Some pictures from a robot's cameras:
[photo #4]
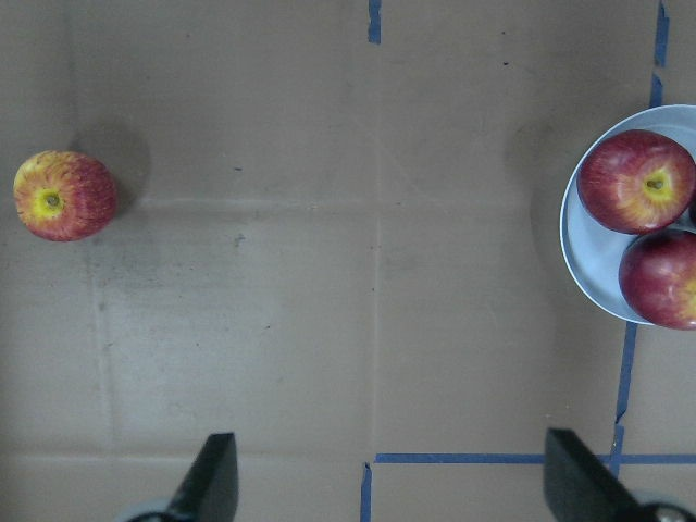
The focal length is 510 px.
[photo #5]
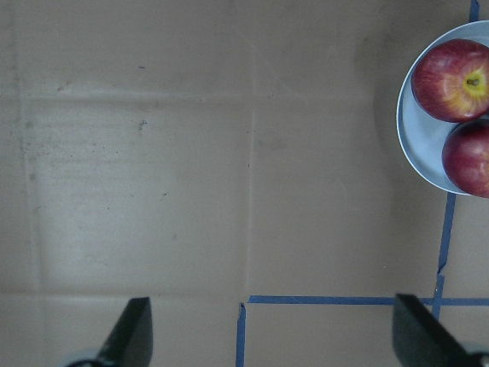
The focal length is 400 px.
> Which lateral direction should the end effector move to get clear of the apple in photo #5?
left
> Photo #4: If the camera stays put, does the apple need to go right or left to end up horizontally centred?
right
